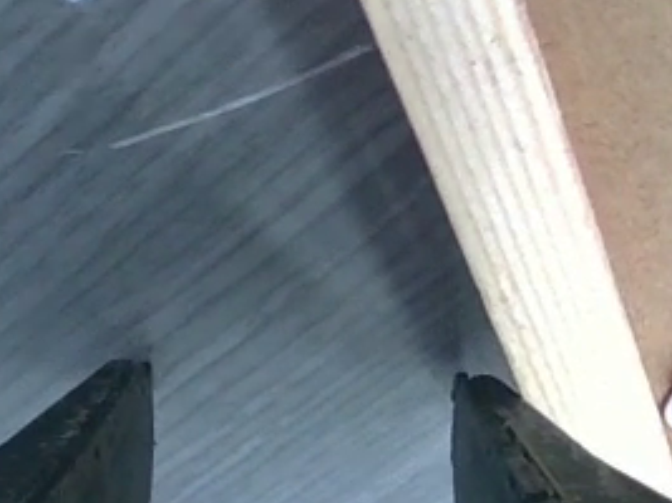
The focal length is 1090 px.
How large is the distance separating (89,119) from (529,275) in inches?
2.25

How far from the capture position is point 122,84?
0.13 metres

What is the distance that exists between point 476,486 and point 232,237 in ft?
0.15

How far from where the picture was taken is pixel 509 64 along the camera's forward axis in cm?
11.8

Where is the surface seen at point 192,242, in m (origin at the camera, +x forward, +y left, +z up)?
(0.142, 0.019, 0.001)

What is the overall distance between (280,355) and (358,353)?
1.1 centimetres

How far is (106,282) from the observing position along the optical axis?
0.14m

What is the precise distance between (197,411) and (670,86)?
7.8cm

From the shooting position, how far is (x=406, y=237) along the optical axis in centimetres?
14.5

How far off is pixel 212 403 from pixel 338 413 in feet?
0.06

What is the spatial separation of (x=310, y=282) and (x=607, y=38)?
0.05 metres

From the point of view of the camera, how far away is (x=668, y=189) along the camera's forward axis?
5.68 inches

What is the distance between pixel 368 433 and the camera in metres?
0.16

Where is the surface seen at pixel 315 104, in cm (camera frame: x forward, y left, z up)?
(13.4, 0.3, 1.8)

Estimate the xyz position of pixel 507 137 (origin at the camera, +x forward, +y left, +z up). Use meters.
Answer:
(0.122, -0.019, 0.013)

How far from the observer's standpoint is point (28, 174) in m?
0.14

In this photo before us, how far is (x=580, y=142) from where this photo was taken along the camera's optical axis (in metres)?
0.14

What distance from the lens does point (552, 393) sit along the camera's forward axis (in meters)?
0.15
